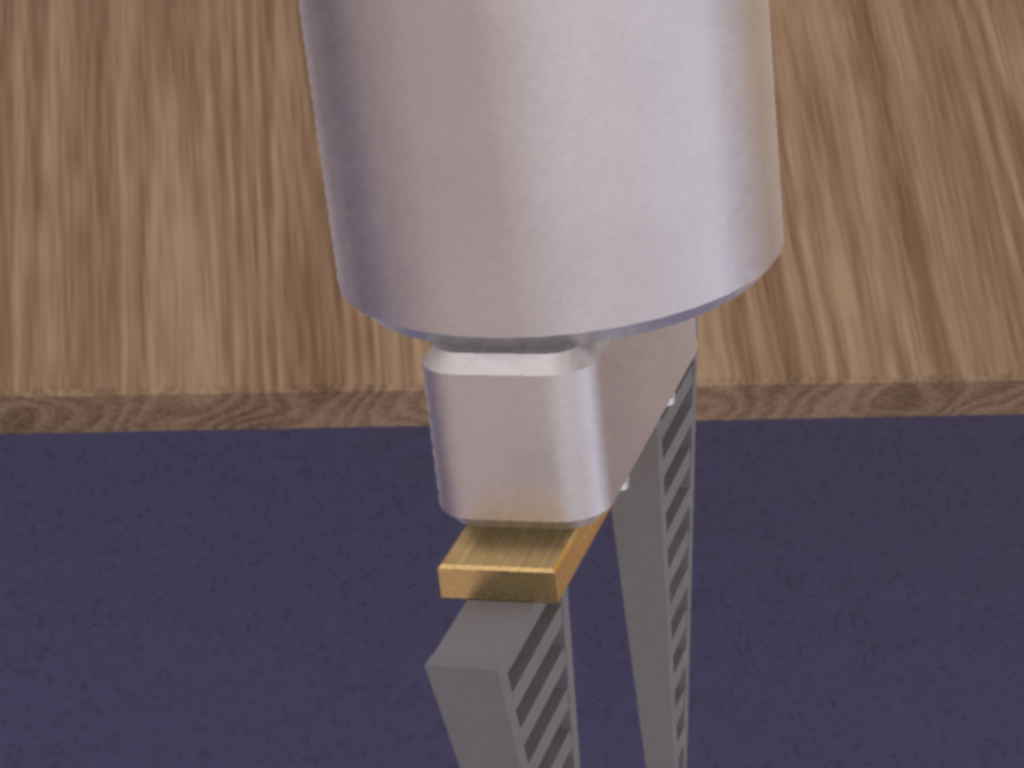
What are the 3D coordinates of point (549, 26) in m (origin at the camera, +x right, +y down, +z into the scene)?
(0.005, -0.051, 0.331)

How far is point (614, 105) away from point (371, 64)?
0.120 ft

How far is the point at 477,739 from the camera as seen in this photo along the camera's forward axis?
347 millimetres

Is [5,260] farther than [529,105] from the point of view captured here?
Yes

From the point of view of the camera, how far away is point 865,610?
5.153 feet

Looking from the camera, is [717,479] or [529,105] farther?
[717,479]

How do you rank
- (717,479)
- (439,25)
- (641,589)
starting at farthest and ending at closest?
(717,479), (641,589), (439,25)

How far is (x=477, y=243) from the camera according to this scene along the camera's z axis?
0.345 meters

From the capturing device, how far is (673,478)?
17.43 inches

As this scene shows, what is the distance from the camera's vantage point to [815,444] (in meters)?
1.627

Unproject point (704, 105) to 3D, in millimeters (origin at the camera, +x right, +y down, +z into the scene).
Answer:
(28, -41, 344)

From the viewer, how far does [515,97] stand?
1.099 feet

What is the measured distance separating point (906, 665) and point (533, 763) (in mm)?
1234

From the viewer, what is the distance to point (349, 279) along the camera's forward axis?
36.8cm

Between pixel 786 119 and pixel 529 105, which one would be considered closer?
pixel 529 105

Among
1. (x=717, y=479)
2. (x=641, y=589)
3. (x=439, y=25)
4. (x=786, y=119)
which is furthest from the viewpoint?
(x=717, y=479)

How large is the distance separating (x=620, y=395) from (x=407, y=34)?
0.224 ft

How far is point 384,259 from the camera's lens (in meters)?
0.356

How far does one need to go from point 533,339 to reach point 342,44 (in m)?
0.052

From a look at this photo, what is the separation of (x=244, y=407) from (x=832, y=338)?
20.3 centimetres

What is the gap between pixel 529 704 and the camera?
1.167ft

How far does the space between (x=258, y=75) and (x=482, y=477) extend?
0.482 metres

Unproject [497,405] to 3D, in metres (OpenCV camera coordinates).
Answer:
(-0.002, 0.003, 0.353)
